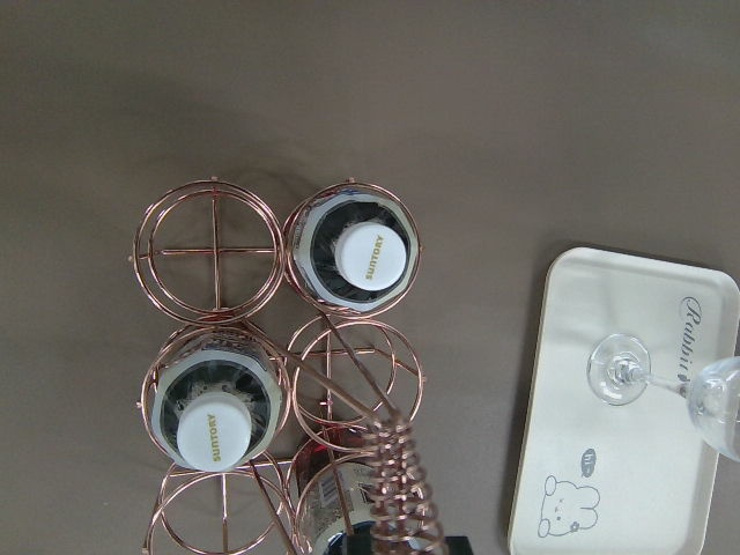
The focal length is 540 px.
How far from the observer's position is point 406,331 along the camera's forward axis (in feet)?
1.532

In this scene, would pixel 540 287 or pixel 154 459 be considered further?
pixel 540 287

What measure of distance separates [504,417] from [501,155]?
23.8cm

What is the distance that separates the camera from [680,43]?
0.521 m

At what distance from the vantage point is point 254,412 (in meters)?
0.257

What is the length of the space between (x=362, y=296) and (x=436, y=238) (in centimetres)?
21.4

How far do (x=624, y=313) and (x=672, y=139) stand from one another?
17.7 centimetres

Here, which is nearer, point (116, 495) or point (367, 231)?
point (367, 231)

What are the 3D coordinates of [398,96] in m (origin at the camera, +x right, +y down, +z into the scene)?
(0.024, -0.156, 0.456)

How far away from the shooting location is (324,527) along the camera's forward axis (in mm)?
330

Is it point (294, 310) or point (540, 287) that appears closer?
point (294, 310)

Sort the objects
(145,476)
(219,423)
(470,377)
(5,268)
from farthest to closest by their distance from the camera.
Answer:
1. (470,377)
2. (145,476)
3. (5,268)
4. (219,423)

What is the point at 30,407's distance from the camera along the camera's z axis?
399mm

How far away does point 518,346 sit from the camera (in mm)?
492

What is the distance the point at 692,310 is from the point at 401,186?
32.1 cm

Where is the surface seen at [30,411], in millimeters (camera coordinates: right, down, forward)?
(-253, 97, 399)

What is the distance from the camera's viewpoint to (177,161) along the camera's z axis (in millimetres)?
417

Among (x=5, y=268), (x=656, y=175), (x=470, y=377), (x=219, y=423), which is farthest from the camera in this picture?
(x=656, y=175)

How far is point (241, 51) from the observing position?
42.4cm

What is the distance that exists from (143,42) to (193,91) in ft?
0.164

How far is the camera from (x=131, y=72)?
0.406 meters

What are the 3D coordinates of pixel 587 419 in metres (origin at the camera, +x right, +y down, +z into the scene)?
(0.207, 0.132, 0.511)

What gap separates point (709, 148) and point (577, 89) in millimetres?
157
